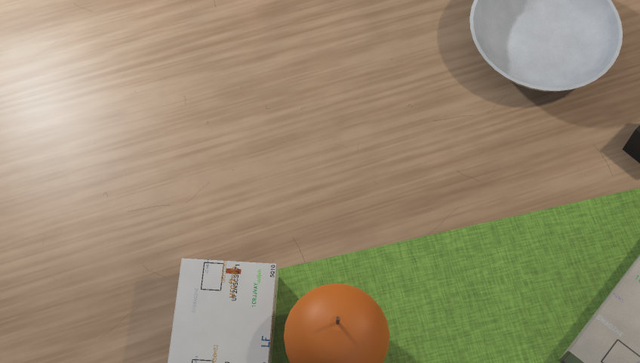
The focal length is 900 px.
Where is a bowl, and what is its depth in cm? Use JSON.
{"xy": [547, 40], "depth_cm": 79.0}
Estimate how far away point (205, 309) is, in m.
0.655
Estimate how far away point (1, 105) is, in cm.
76.3
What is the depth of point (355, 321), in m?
0.611
